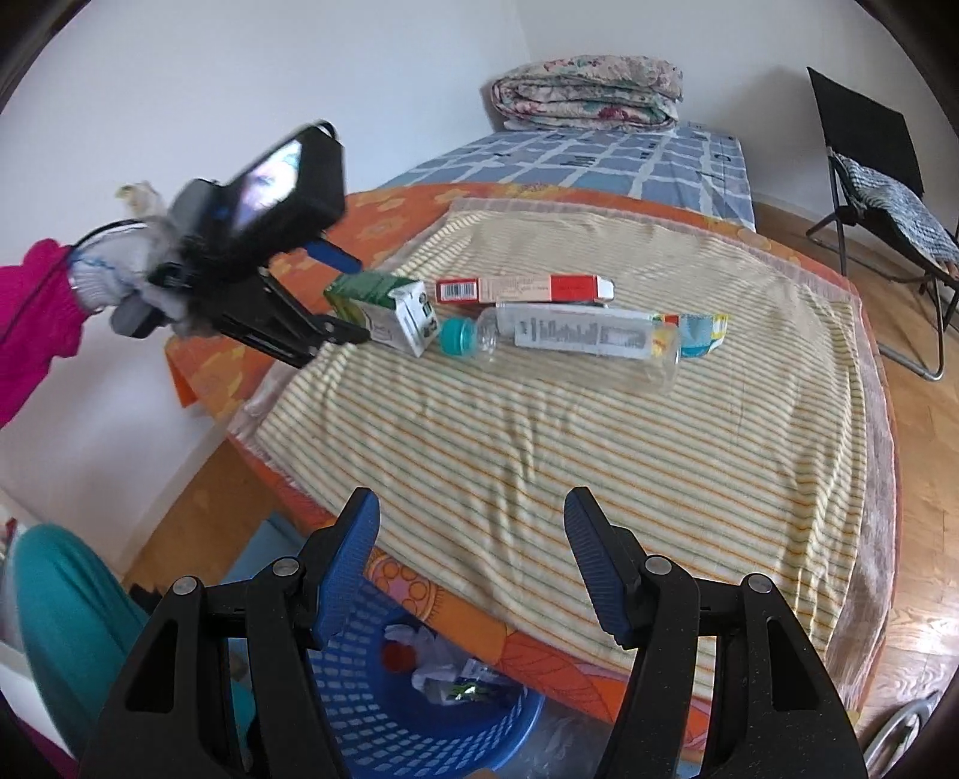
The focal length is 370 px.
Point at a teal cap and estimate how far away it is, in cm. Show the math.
Position in the image: (457, 334)
Endpoints: (457, 317), (457, 356)
Apparent span = 356 - 317 = 39 px
Real span ≈ 3.1 cm
Depth = focal length · real span / apparent span = 370 · 3.1 / 39 = 29.4 cm
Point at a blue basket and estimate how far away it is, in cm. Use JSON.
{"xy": [364, 693], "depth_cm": 32.8}
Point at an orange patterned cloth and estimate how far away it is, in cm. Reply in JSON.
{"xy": [214, 371], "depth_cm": 44.9}
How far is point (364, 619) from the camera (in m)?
0.382
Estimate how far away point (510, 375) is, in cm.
30.1
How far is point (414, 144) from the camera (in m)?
0.997
